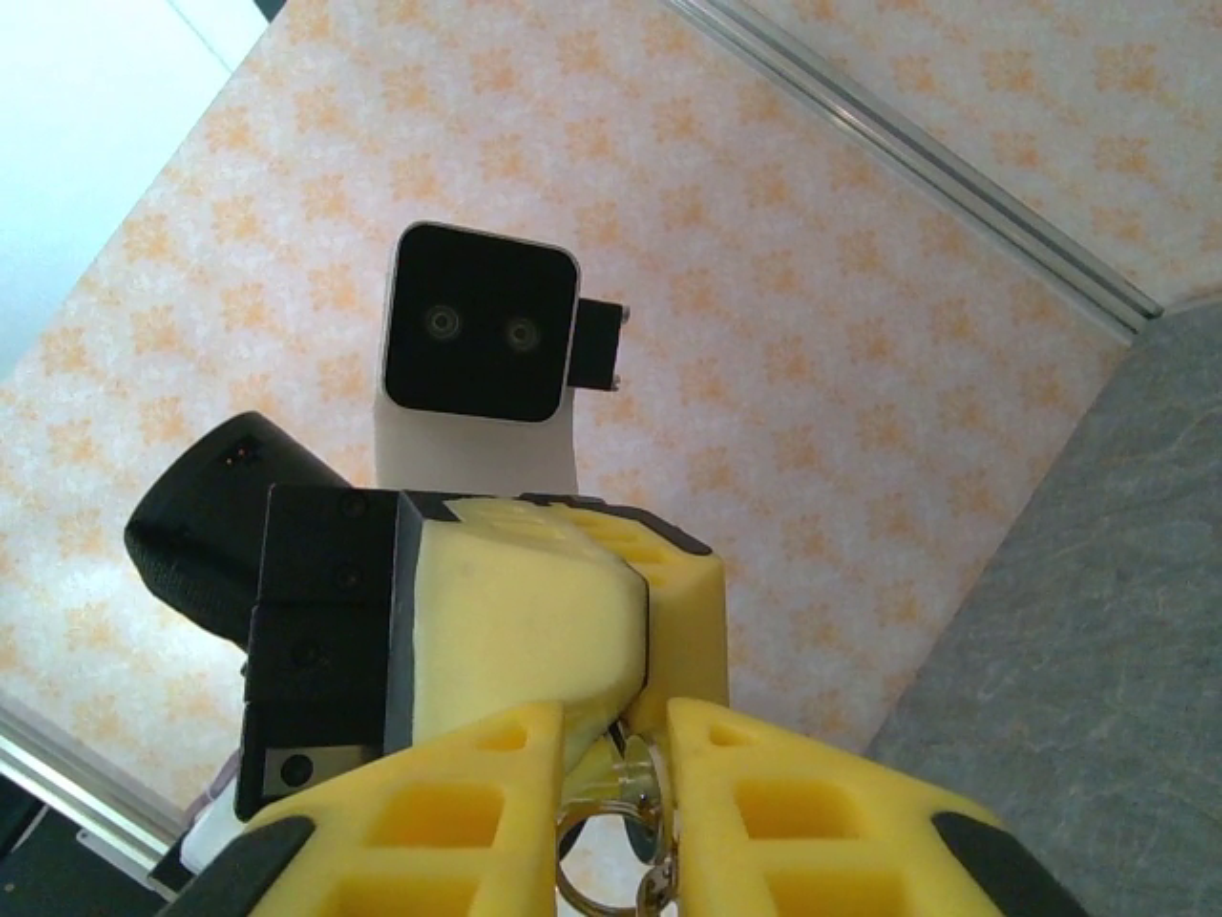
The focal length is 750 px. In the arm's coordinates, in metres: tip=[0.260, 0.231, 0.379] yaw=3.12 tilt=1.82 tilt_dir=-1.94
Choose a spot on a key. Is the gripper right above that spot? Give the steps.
Key: at (627, 770)
Where the gripper would land: (621, 733)
Error right in the picture ~ -0.005 m
Error up in the picture ~ 0.003 m
Picture right, in the arm's axes = (cos(yaw), sin(yaw)) = (cos(3.12), sin(3.12)) = (-1.000, 0.022)
Picture up, in the arm's axes = (-sin(yaw), cos(yaw)) = (-0.022, -1.000)
Move = error right * picture right + error up * picture up = -0.005 * (-1.000, 0.022) + 0.003 * (-0.022, -1.000) = (0.005, -0.003) m
Target = tip + move = (0.260, 0.231) + (0.005, -0.003) = (0.265, 0.228) m
Distance to move = sqrt(0.005**2 + (-0.003)**2) = 0.006 m
Lined up (within 0.02 m)? 0.006 < 0.02, so yes
